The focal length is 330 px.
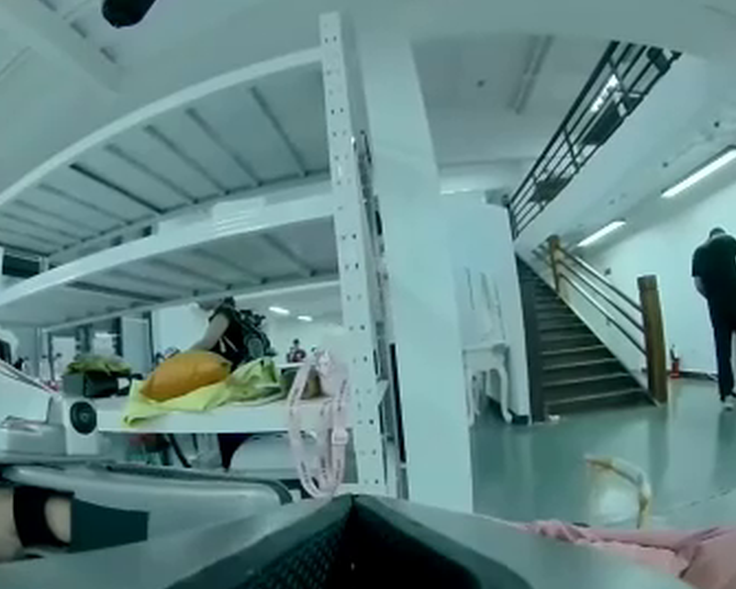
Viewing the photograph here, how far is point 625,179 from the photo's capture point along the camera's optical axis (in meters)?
3.295

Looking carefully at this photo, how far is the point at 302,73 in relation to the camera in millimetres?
789

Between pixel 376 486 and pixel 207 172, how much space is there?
124.9 centimetres

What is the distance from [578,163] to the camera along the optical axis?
4211 mm

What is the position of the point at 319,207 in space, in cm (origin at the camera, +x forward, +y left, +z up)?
(67.6, 9.8, 18.0)

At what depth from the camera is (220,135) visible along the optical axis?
100.0 cm

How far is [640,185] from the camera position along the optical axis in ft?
11.500

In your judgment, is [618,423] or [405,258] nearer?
[405,258]

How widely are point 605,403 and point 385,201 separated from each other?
10.494 feet

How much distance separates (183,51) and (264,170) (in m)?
1.086

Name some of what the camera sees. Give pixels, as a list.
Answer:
- pink armchair (688, 559)

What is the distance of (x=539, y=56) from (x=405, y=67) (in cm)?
324.8

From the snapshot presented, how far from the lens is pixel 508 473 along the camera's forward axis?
6.027ft

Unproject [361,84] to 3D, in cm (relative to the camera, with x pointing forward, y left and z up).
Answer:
(122.1, 2.0, 83.1)

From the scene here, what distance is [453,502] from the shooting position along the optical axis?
94.7cm

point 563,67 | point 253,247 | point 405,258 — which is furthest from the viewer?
point 563,67

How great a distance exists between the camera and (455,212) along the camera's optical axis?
3.412 metres

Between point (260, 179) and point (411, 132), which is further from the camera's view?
point (260, 179)
